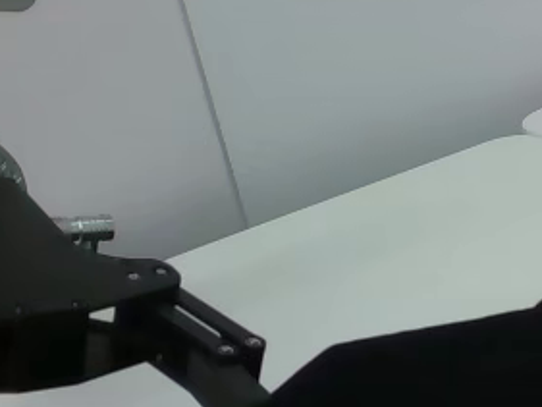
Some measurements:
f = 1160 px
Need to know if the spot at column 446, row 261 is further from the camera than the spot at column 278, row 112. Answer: No.
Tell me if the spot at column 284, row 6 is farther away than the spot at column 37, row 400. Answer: Yes.
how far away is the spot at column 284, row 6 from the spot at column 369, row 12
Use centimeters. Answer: About 6.7 centimeters.
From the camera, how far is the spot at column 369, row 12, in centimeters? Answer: About 89.0 centimeters.
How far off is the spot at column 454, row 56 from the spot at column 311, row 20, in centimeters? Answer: About 12.1 centimeters.
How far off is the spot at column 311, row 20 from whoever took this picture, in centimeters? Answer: About 88.3 centimeters.
